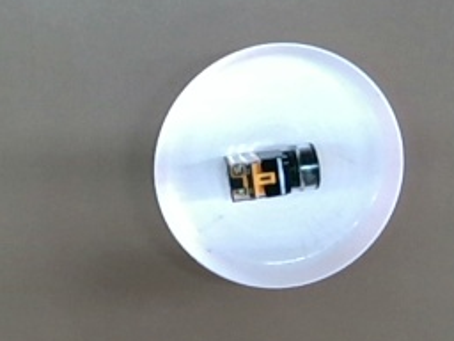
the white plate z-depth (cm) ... 51
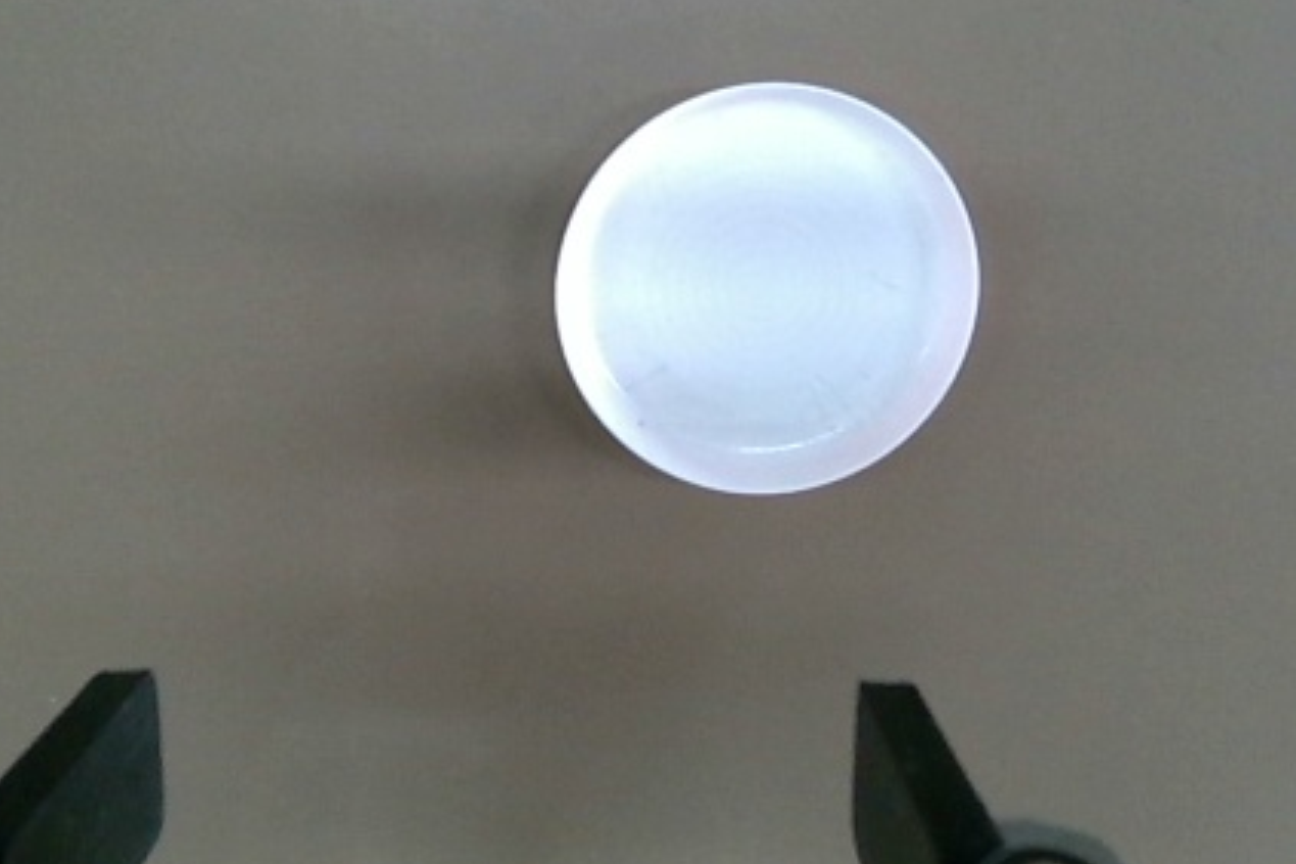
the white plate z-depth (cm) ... 53
